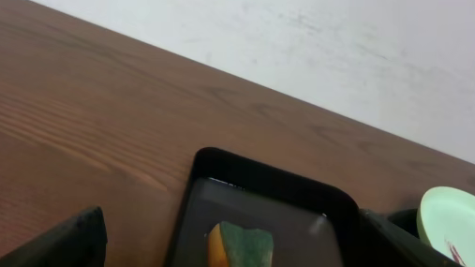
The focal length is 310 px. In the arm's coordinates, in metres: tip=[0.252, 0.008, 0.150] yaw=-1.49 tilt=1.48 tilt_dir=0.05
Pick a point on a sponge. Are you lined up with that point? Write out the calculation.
Sponge: pixel (241, 251)
Spot straight below the gripper: below the picture
Error right in the picture ≈ 0.057 m
Error up in the picture ≈ 0.089 m
Picture right, in the arm's axes = (cos(yaw), sin(yaw)) = (cos(-1.49), sin(-1.49)) = (0.081, -0.997)
Picture up, in the arm's axes = (-sin(yaw), cos(yaw)) = (0.997, 0.081)
Move = error right × picture right + error up × picture up = 0.057 × (0.081, -0.997) + 0.089 × (0.997, 0.081) = (0.093, -0.050) m
New position = tip + move = (0.252, 0.008) + (0.093, -0.050) = (0.345, -0.042) m
Distance to move = √(0.093² + (-0.050)²) = 0.106 m
Lined up (within 0.02 m)? 0.106 ≥ 0.02, so no
